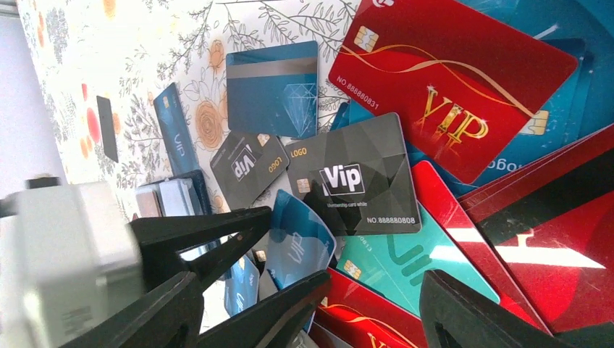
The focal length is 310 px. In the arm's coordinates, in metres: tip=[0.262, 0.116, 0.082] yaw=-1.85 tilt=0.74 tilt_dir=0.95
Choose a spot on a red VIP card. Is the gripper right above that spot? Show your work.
Red VIP card: pixel (434, 64)
Spot straight below the gripper: (407, 226)
Error right in the image ≈ 0.006 m
Error up in the image ≈ 0.069 m
Image right, in the arm's axes = (cos(yaw), sin(yaw)) = (cos(-1.85), sin(-1.85)) = (-0.276, -0.961)
Image up, in the arm's axes = (-sin(yaw), cos(yaw)) = (0.961, -0.276)
Move = error right × image right + error up × image up = 0.006 × (-0.276, -0.961) + 0.069 × (0.961, -0.276) = (0.065, -0.025) m
Goal = tip + move = (0.262, 0.116) + (0.065, -0.025) = (0.327, 0.091) m
Distance to move = √(0.065² + (-0.025)²) = 0.070 m
Lined up (within 0.02 m)? 0.070 ≥ 0.02, so no
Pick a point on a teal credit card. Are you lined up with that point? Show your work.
Teal credit card: pixel (387, 261)
Spot straight below the gripper: (407, 226)
Error right in the image ≈ -0.013 m
Error up in the image ≈ -0.024 m
Image right, in the arm's axes = (cos(yaw), sin(yaw)) = (cos(-1.85), sin(-1.85)) = (-0.276, -0.961)
Image up, in the arm's axes = (-sin(yaw), cos(yaw)) = (0.961, -0.276)
Move = error right × image right + error up × image up = -0.013 × (-0.276, -0.961) + (-0.024) × (0.961, -0.276) = (-0.019, 0.019) m
Goal = tip + move = (0.262, 0.116) + (-0.019, 0.019) = (0.243, 0.135) m
Distance to move = √((-0.019)² + 0.019²) = 0.027 m
Lined up (within 0.02 m)? 0.027 ≥ 0.02, so no
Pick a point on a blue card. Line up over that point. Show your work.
Blue card: pixel (271, 72)
Spot straight below the gripper: (407, 226)
Error right in the image ≈ -0.096 m
Error up in the image ≈ 0.076 m
Image right, in the arm's axes = (cos(yaw), sin(yaw)) = (cos(-1.85), sin(-1.85)) = (-0.276, -0.961)
Image up, in the arm's axes = (-sin(yaw), cos(yaw)) = (0.961, -0.276)
Move = error right × image right + error up × image up = -0.096 × (-0.276, -0.961) + 0.076 × (0.961, -0.276) = (0.100, 0.071) m
Goal = tip + move = (0.262, 0.116) + (0.100, 0.071) = (0.362, 0.187) m
Distance to move = √(0.100² + 0.071²) = 0.123 m
Lined up before moving (within 0.02 m)? 0.123 ≥ 0.02, so no
